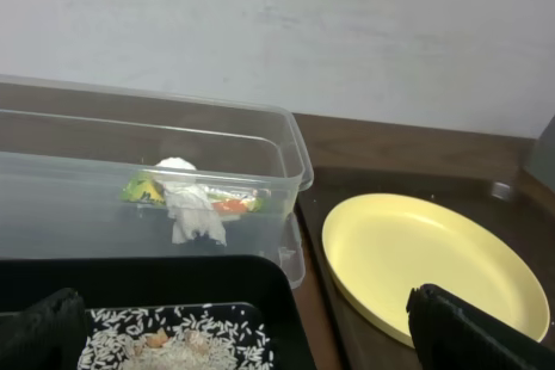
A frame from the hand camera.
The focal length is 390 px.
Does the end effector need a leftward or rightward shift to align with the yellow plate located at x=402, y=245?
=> Easy: right.
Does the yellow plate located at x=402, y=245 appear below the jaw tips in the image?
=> No.
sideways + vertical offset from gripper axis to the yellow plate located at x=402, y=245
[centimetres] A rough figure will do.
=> It's 15 cm right and 15 cm down in the gripper's frame.
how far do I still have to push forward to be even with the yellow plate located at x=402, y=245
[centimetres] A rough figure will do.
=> Around 23 cm to go.
